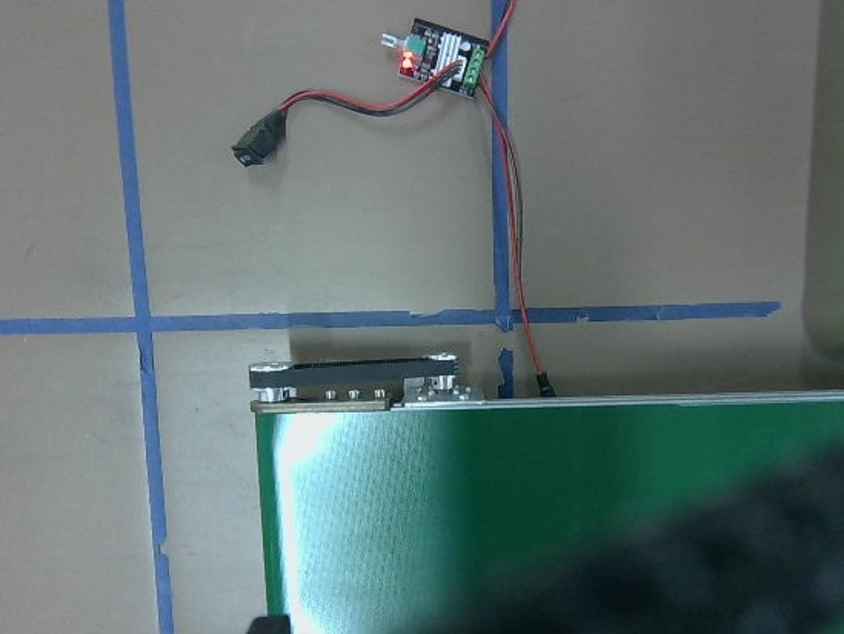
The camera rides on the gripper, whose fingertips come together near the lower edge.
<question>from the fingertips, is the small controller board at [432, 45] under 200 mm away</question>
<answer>no</answer>
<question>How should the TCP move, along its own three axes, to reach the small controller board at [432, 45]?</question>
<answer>left by 25 mm, then up by 228 mm, then forward by 314 mm</answer>
